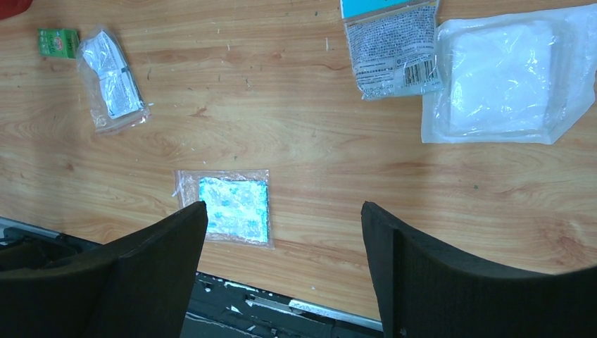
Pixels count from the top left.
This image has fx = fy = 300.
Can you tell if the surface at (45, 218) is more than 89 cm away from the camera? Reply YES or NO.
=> NO.
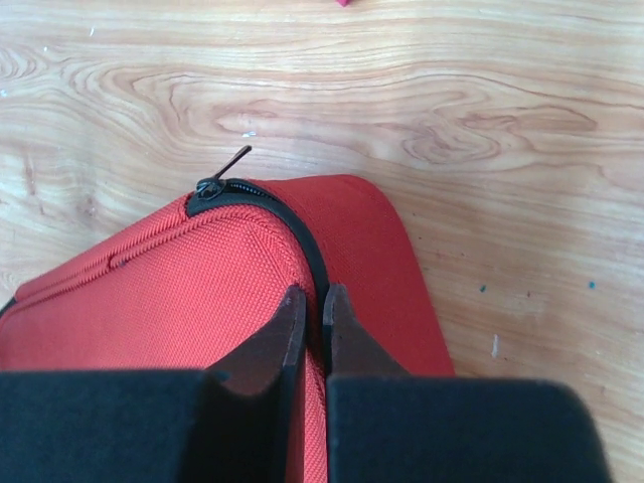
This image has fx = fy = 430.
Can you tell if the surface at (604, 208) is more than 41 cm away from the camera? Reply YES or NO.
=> NO.
